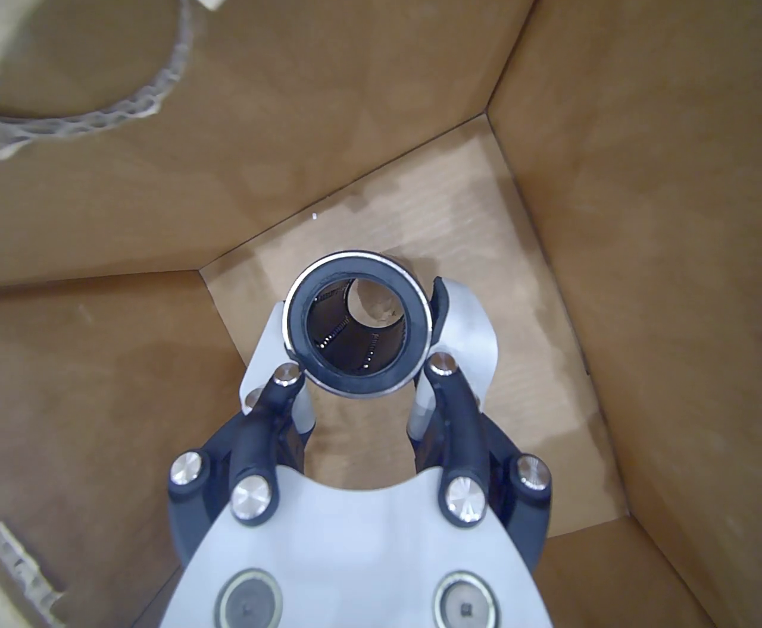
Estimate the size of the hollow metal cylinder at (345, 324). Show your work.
Real span ~ 5.1 cm
Edge pixels: (283, 324), (431, 324)
Span in the image = 431 - 283 = 148 px
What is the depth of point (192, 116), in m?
0.071
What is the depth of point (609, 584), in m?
0.147
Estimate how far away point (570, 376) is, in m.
0.172
